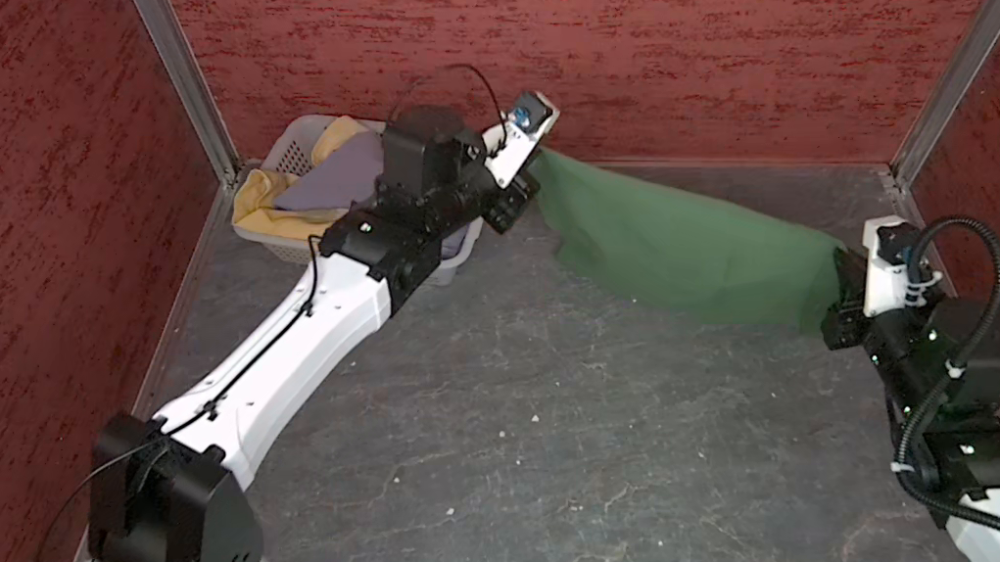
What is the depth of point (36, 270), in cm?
79.6
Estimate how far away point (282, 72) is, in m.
1.139
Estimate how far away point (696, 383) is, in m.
0.984
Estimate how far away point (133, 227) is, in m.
1.008
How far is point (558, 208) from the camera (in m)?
0.866
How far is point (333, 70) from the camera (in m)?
1.118
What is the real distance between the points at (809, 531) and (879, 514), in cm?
9.1
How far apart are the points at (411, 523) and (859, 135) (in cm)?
96.2
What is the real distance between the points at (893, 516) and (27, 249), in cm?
105.5
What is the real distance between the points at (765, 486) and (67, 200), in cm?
92.6
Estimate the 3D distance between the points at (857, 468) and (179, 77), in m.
1.131
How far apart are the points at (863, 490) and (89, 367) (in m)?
0.988
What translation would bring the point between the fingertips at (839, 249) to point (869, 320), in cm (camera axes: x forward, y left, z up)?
-8.9, 1.0, -6.6
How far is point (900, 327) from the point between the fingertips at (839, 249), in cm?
12.9
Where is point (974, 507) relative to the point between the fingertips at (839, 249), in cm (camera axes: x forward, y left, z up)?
-23.4, -0.1, -18.8
